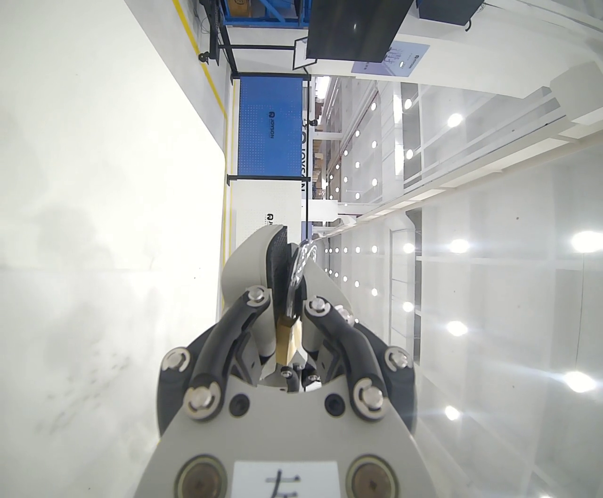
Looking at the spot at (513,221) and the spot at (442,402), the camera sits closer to the spot at (513,221).
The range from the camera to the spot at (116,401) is 24.6 cm.
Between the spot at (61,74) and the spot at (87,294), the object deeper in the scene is the spot at (87,294).
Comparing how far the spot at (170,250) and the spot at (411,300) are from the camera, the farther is the spot at (411,300).
